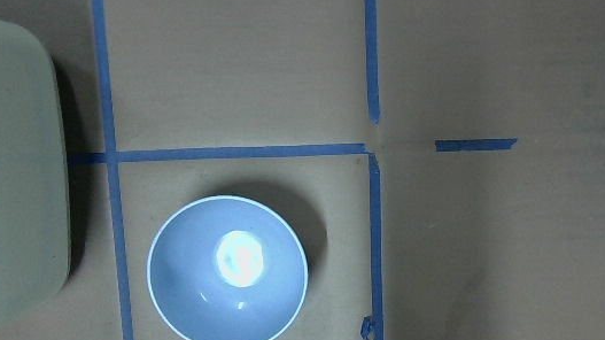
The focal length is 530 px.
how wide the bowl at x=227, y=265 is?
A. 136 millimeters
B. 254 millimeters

A

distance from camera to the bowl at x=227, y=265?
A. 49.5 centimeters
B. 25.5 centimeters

A

